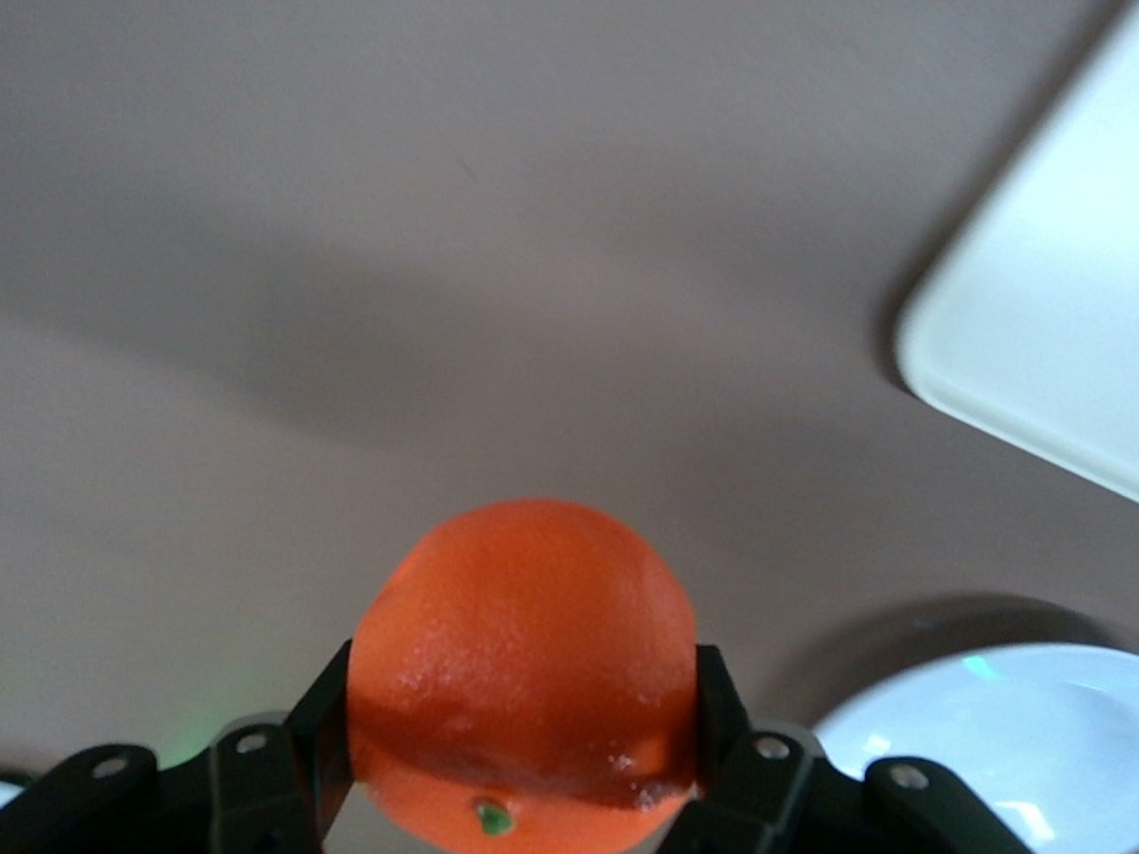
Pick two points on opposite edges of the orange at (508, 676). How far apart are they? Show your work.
True size: about 6.7 cm
Endpoints: (347, 676), (694, 676)
Apparent size = 694 - 347 = 347 px
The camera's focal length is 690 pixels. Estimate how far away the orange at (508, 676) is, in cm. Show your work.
Depth = focal length * true size / apparent size = 690 * 6.7 / 347 = 13.3 cm
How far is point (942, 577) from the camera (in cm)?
33.7
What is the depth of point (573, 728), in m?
0.119
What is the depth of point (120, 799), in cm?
9.7
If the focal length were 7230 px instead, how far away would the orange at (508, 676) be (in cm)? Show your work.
Depth = focal length * true size / apparent size = 7230 * 6.7 / 347 = 139.6 cm
